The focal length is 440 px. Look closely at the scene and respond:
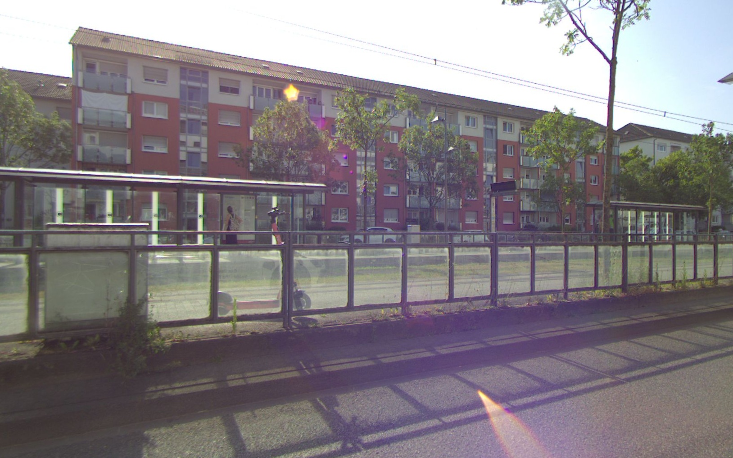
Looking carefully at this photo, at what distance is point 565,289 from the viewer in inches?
276

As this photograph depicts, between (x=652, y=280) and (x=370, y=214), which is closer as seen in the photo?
(x=652, y=280)

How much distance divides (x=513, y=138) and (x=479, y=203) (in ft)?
30.8

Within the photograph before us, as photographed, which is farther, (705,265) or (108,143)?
(108,143)

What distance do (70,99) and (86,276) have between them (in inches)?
1433

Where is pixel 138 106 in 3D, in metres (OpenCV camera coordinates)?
(-17.81, -9.28, 35.43)

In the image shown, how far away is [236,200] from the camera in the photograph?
16411 millimetres

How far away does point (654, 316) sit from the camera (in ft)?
20.8

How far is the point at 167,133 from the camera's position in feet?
119

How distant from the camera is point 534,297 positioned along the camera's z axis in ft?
20.4

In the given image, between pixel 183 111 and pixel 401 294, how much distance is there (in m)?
36.6

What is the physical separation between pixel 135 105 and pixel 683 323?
126 ft

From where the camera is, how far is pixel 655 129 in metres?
70.2

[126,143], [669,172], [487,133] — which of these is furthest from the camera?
[669,172]

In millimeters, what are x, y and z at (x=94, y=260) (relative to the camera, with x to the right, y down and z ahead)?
(-2427, 270, 4079)

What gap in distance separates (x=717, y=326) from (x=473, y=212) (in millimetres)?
45196

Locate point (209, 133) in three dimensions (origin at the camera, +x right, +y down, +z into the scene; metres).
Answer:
(-13.14, -7.76, 37.69)

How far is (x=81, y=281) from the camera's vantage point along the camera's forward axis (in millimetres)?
4045

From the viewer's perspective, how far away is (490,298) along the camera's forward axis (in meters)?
5.86

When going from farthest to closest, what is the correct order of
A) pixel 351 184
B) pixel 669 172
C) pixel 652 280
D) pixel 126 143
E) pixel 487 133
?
pixel 669 172 > pixel 487 133 > pixel 351 184 > pixel 126 143 > pixel 652 280

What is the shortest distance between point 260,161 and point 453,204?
25938 millimetres

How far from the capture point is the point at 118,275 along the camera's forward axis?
4.16 m

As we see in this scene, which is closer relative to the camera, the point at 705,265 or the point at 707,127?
the point at 705,265
